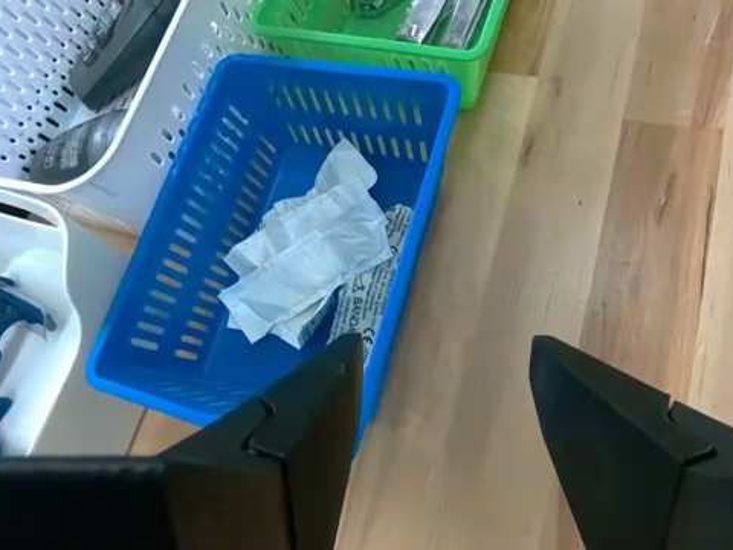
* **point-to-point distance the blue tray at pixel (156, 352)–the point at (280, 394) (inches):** 6.4
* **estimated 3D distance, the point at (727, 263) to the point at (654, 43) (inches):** 4.6
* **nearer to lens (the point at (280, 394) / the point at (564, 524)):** point at (280, 394)
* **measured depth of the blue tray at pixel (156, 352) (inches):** 8.6
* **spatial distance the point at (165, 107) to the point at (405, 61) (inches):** 4.0
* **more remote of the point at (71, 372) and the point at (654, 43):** point at (654, 43)
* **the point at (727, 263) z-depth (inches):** 7.7
